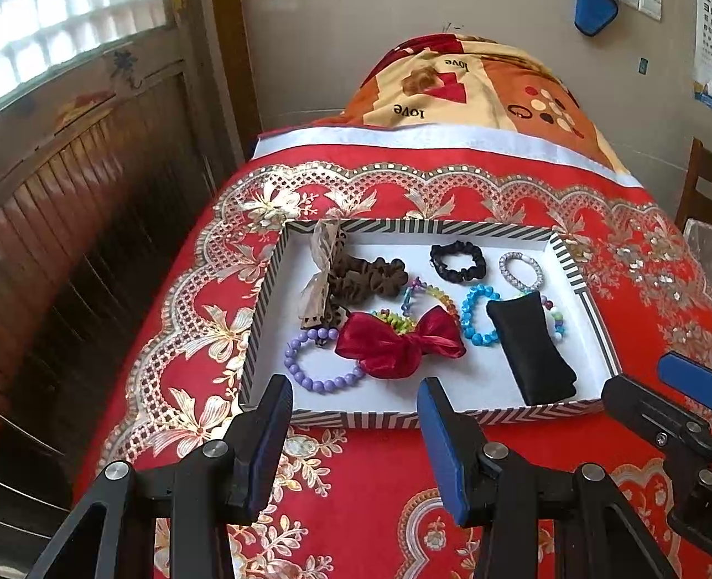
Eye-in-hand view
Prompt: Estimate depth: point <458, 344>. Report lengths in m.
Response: About 0.273 m from the camera.

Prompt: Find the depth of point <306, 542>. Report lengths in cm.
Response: It's roughly 19.4 cm from the lens.

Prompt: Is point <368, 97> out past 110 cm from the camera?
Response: no

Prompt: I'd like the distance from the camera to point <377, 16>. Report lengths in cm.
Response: 58.6 cm.

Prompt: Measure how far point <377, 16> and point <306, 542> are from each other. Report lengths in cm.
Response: About 89.2 cm.

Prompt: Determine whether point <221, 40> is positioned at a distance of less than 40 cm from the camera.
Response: no

